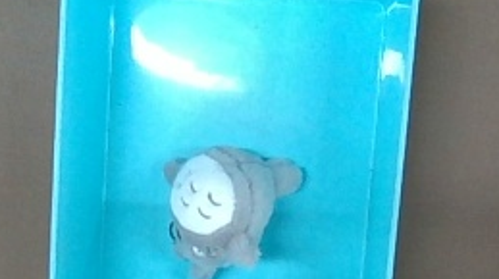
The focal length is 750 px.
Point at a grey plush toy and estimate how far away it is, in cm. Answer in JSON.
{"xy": [226, 189], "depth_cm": 54.2}
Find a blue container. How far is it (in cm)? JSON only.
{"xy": [195, 50], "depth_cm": 60.8}
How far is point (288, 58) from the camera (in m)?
0.610
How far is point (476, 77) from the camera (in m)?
0.615
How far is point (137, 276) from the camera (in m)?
0.630
